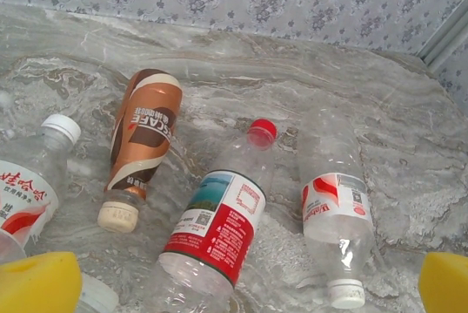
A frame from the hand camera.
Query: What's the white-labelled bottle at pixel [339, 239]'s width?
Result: 6.6 cm
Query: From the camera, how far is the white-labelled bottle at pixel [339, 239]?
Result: 32.3 cm
